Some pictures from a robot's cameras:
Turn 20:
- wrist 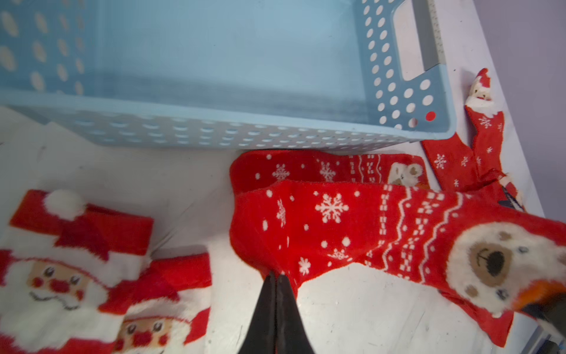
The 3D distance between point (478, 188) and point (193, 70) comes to 16.4 inches.
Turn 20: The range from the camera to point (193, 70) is 6.9 inches.
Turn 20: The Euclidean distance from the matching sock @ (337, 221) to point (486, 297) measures 4.3 inches.
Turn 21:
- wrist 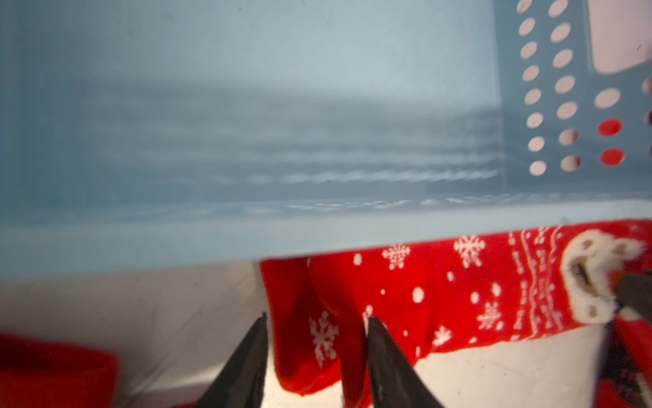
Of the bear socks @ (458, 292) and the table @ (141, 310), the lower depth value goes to the table.
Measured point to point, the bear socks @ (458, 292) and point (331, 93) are 5.0 inches apart.
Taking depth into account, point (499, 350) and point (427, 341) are 3.1 inches apart.
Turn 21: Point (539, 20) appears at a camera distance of 5.7 inches.
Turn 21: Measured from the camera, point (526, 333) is 5.8 inches away.
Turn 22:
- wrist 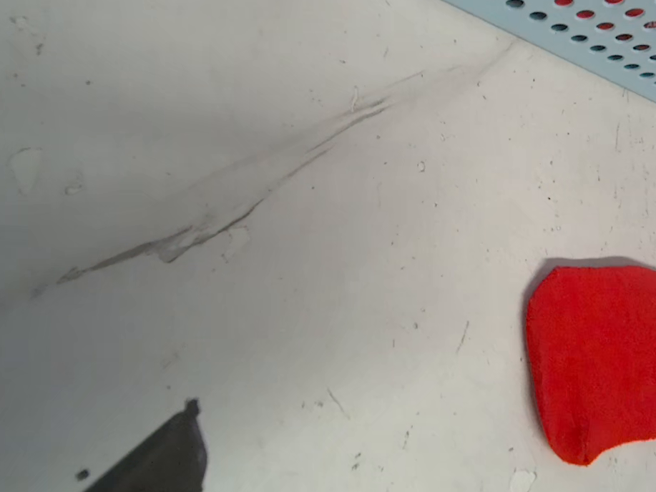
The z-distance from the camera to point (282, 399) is 6.6 inches.
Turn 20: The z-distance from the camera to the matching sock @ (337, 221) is 5.7 inches.
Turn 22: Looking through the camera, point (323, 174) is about 7.0 inches away.
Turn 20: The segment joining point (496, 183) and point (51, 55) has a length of 19.8 inches.
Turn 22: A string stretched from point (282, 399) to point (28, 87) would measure 4.3 inches.
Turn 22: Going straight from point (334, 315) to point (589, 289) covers 5.2 inches.
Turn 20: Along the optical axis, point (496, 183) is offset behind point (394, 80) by 3.3 inches.
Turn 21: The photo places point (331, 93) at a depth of 5.0 inches.
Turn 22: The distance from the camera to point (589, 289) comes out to 8.6 inches.
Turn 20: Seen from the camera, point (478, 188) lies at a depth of 12.0 inches.
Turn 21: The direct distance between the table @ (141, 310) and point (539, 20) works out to 10.6 inches.
